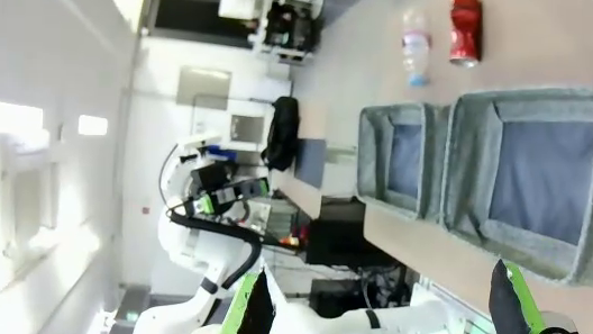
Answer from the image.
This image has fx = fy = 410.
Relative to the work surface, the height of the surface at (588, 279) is five centimetres.
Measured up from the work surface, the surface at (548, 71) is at zero centimetres.
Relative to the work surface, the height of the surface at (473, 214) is two centimetres.
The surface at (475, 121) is three centimetres above the work surface.
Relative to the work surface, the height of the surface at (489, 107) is two centimetres.
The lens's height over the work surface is forty-five centimetres.
